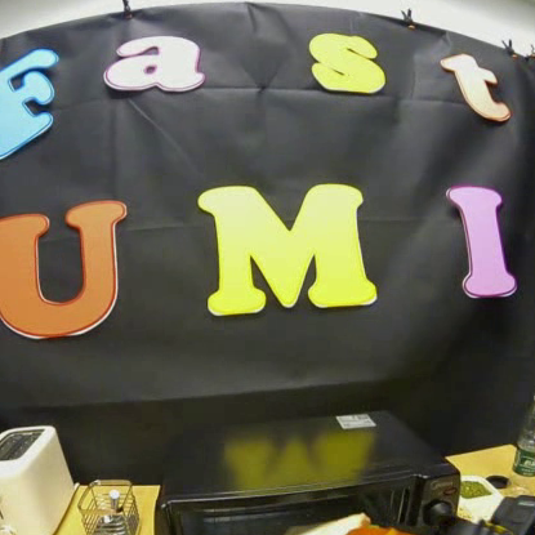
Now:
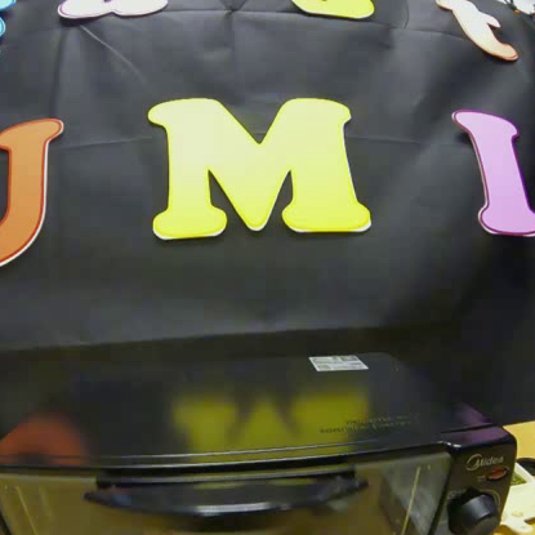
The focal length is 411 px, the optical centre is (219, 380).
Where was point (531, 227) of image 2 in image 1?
[507, 288]
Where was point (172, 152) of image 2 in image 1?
[220, 240]
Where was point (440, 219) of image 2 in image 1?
[431, 290]
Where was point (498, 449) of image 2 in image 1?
[449, 477]
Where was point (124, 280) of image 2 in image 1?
[186, 348]
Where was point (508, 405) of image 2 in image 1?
[481, 441]
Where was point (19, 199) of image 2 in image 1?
[94, 276]
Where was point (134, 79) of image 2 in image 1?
[183, 163]
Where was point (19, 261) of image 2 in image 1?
[97, 330]
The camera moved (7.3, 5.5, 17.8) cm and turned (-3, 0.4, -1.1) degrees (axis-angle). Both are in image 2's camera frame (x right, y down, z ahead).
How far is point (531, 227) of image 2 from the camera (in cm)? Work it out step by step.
Same point in image 1: (507, 288)
Lens distortion: too large to triangulate
Estimated depth ≈ 53.4 cm
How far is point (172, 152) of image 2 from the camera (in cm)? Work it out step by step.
Same point in image 1: (220, 240)
Lens distortion: too large to triangulate
Estimated depth ≈ 52.9 cm
